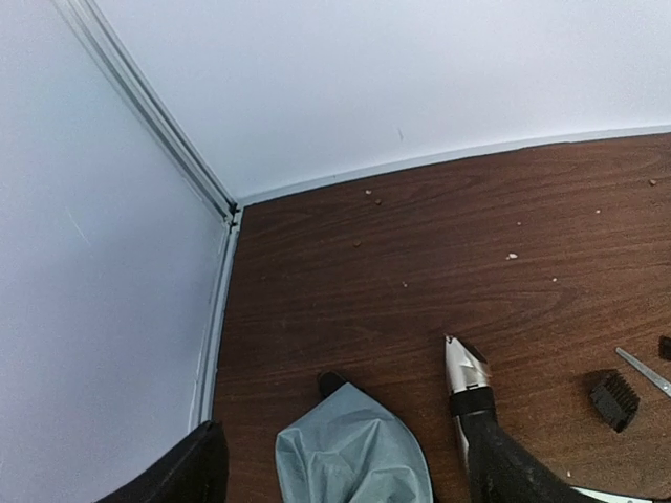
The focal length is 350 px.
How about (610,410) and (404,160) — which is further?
(404,160)

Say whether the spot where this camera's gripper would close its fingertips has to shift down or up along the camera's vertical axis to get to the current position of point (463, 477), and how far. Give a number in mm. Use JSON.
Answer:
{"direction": "down", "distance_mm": 138}

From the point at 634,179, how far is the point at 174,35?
0.636 m

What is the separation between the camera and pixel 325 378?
0.349m

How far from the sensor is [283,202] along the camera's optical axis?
1.725 feet

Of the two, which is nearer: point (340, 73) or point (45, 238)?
point (45, 238)

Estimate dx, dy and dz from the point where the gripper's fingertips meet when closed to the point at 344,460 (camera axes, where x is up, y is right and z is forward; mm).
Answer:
(-104, -1, 157)

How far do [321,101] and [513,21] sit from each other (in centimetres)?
27.3

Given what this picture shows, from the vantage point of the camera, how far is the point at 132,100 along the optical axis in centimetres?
38.6

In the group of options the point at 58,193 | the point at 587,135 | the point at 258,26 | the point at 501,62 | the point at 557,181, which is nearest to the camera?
the point at 58,193

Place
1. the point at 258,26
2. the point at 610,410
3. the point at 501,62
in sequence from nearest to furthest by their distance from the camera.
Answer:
the point at 610,410, the point at 258,26, the point at 501,62

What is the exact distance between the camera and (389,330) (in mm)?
364

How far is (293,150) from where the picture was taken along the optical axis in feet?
1.648

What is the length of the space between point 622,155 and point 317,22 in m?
0.458

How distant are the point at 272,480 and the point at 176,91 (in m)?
0.492

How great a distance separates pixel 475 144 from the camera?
1.575 feet

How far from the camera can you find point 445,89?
417 mm

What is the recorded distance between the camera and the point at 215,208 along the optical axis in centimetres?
55.8

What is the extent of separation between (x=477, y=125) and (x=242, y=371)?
45.2cm

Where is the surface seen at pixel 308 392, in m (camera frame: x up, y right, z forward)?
(-0.136, -0.038, 0.350)

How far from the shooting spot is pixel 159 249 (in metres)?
0.417

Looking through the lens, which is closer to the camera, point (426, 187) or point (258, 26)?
point (258, 26)

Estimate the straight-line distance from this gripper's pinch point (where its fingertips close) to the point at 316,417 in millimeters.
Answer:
202

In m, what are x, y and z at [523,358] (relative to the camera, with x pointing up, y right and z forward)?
(-0.094, 0.173, 0.304)

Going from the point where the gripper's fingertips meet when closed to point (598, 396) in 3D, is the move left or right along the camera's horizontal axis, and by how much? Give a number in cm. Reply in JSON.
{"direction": "right", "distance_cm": 23.0}

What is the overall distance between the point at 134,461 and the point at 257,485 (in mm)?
132

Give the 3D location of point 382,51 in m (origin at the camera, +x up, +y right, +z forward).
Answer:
(0.258, 0.046, 0.380)
